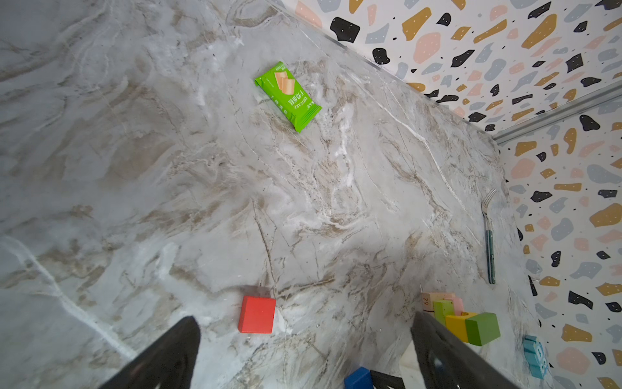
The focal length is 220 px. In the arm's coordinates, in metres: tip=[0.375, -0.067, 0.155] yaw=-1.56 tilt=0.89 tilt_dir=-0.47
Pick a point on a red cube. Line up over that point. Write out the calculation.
Red cube: pixel (258, 307)
Spot straight below the gripper: (230, 301)
Offset right in the image ~ 0.023 m
Offset up in the image ~ -0.004 m
Image right, in the arm's axes = (cos(yaw), sin(yaw)) = (cos(-1.56), sin(-1.56)) = (0.011, -1.000)
Image up, in the arm's axes = (-sin(yaw), cos(yaw)) = (1.000, 0.011)
Move = offset right * image right + offset up * image up = 0.023 * (0.011, -1.000) + (-0.004) * (1.000, 0.011) = (-0.004, -0.023) m
New position = tip + move = (0.375, -0.067) + (-0.004, -0.023) = (0.371, -0.090) m
Distance to move = sqrt((-0.004)**2 + (-0.023)**2) = 0.023 m
Already lined up (within 0.02 m)? 0.023 >= 0.02, so no
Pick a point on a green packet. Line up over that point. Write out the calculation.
Green packet: pixel (277, 83)
Spot straight below the gripper: (230, 301)
Offset right in the image ~ 0.031 m
Offset up in the image ~ 0.247 m
Image right, in the arm's axes = (cos(yaw), sin(yaw)) = (cos(-1.56), sin(-1.56)) = (0.011, -1.000)
Image up, in the arm's axes = (-sin(yaw), cos(yaw)) = (1.000, 0.011)
Move = offset right * image right + offset up * image up = 0.031 * (0.011, -1.000) + 0.247 * (1.000, 0.011) = (0.247, -0.028) m
New position = tip + move = (0.375, -0.067) + (0.247, -0.028) = (0.622, -0.095) m
Distance to move = sqrt(0.247**2 + (-0.028)**2) = 0.249 m
Already lined up (within 0.02 m)? 0.249 >= 0.02, so no
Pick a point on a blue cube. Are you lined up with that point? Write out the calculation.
Blue cube: pixel (363, 376)
Spot straight below the gripper: (230, 301)
Offset right in the image ~ 0.156 m
Offset up in the image ~ -0.083 m
Image right, in the arm's axes = (cos(yaw), sin(yaw)) = (cos(-1.56), sin(-1.56)) = (0.011, -1.000)
Image up, in the arm's axes = (-sin(yaw), cos(yaw)) = (1.000, 0.011)
Move = offset right * image right + offset up * image up = 0.156 * (0.011, -1.000) + (-0.083) * (1.000, 0.011) = (-0.081, -0.157) m
New position = tip + move = (0.375, -0.067) + (-0.081, -0.157) = (0.294, -0.224) m
Distance to move = sqrt((-0.081)**2 + (-0.157)**2) = 0.177 m
Lined up (within 0.02 m)? 0.177 >= 0.02, so no
